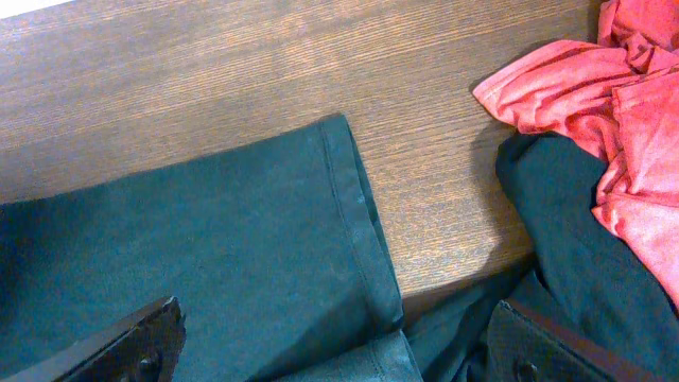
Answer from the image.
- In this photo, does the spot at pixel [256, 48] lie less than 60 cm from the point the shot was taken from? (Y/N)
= Y
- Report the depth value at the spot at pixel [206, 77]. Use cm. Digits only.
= 32.6
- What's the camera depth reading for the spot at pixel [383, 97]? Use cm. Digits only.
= 30.7
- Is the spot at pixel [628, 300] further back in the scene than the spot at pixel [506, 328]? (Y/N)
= Y
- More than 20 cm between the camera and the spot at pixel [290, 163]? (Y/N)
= Y
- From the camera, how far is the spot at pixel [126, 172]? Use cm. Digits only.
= 31.2
